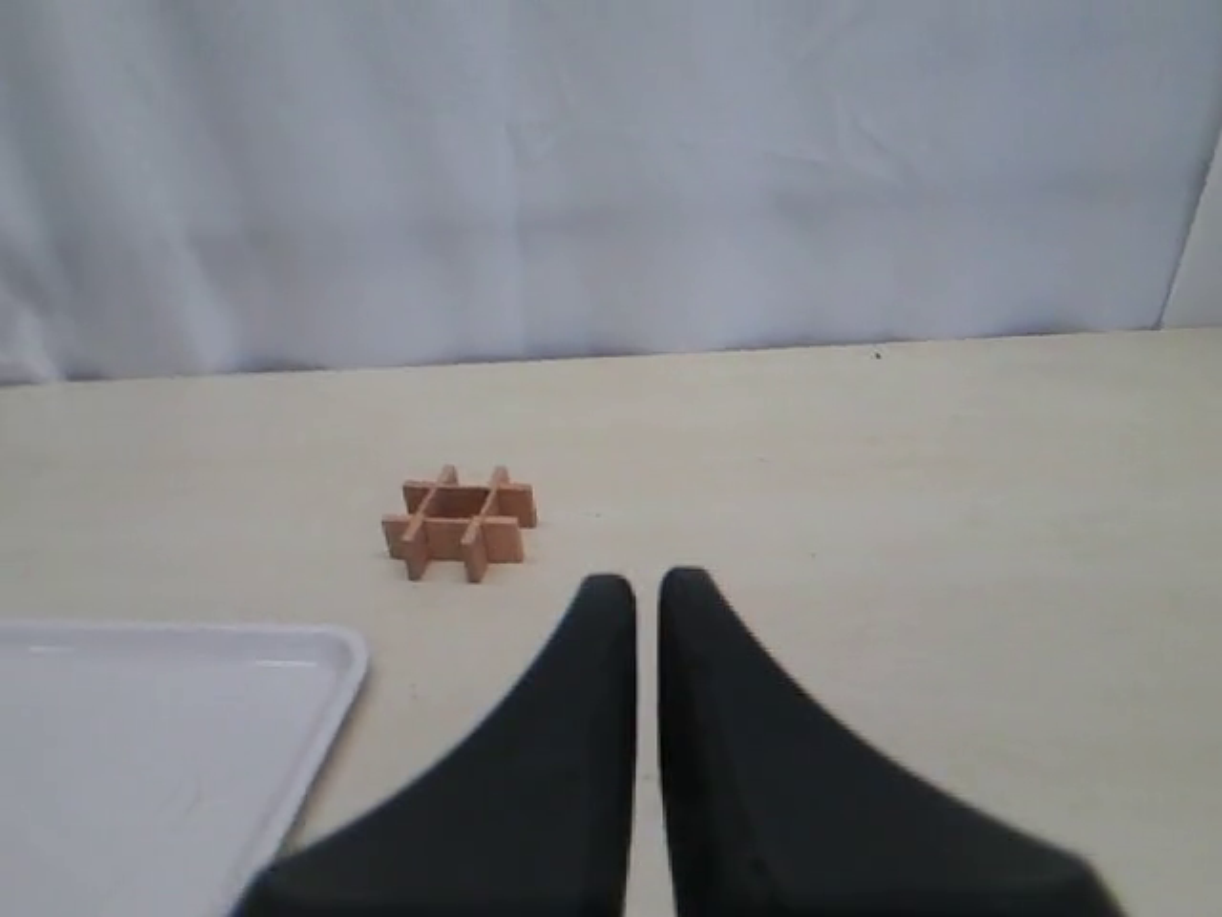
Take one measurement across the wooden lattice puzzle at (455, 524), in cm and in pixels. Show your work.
True span ≈ 8.3 cm
Edges: (382, 524), (535, 524)
Apparent span = 535 - 382 = 153 px
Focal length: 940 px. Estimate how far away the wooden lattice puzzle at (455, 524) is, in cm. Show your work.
Depth = focal length × true span / apparent span = 940 × 8.3 / 153 = 51.0 cm
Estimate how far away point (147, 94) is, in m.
0.648
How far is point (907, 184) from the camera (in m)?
0.645
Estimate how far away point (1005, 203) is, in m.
0.647
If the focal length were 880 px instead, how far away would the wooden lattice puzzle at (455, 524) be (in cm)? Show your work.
Depth = focal length × true span / apparent span = 880 × 8.3 / 153 = 47.7 cm
